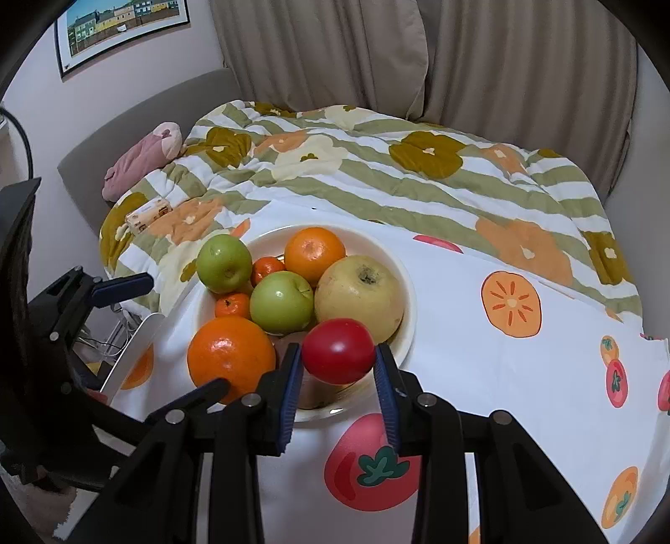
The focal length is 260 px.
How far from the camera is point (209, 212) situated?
2.262 feet

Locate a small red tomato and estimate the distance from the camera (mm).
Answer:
(338, 356), 105 mm

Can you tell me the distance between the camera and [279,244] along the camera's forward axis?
27.5 centimetres

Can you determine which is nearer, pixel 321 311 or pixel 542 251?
pixel 321 311

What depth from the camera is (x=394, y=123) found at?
2.778ft

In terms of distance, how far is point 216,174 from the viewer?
0.788 meters

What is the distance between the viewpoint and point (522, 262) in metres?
0.463

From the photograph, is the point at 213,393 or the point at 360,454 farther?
the point at 360,454

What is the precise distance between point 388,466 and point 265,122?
127.1cm

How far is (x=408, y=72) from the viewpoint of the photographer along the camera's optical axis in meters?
0.714

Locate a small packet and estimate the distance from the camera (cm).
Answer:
(149, 214), 62.5 cm

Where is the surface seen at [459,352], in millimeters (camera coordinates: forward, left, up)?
(205, -111, -59)

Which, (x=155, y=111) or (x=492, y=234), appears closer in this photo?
(x=492, y=234)

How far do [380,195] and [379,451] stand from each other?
627 millimetres

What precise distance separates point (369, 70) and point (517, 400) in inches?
48.82

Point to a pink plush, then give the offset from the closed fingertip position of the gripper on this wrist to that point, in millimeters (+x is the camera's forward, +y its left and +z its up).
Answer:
(143, 157), offset (539, 720, 519)

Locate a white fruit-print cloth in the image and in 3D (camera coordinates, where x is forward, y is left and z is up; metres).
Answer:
[524, 377], at (0.179, -0.175, -0.084)

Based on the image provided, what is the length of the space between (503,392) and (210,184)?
3.109 feet

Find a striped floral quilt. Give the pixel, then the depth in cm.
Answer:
[377,168], 71.1 cm

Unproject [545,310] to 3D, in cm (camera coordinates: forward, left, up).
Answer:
(21.5, -23.5, -2.7)

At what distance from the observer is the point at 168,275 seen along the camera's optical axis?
55.9 centimetres

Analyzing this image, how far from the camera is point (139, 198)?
663mm
